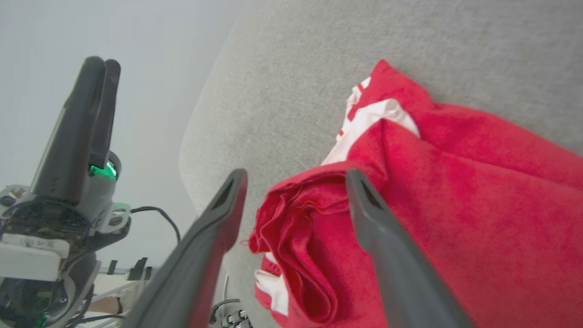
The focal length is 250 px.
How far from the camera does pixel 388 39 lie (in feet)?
0.61

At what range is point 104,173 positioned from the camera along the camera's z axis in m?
0.20

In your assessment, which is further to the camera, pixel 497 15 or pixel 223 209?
pixel 497 15

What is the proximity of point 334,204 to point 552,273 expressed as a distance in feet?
0.33

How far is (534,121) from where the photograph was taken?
11.1cm

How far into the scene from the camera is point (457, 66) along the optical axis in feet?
0.47

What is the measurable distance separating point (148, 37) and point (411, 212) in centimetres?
71.7

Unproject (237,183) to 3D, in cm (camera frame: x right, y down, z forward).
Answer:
(-2.1, 0.8, 9.6)

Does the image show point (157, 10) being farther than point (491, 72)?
Yes

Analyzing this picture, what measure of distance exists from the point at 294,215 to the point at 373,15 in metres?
0.18

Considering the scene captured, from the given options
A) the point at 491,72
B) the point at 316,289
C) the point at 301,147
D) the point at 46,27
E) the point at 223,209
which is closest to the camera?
the point at 223,209

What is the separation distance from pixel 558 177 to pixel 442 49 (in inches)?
3.82

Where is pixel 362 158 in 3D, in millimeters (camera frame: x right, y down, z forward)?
(43, -4, 149)

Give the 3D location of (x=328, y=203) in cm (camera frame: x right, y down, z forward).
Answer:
(2.3, 2.4, 15.4)

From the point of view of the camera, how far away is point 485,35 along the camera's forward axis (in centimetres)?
13.8

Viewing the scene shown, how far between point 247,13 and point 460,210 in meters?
0.45

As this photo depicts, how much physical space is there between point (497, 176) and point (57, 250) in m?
0.23

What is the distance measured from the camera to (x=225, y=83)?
1.275 ft

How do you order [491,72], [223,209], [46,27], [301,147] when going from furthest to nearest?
[46,27]
[301,147]
[491,72]
[223,209]

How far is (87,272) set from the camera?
7.09 inches

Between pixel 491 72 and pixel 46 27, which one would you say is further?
pixel 46 27

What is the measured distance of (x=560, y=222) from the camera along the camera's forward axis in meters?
0.09

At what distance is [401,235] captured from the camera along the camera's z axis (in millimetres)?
71
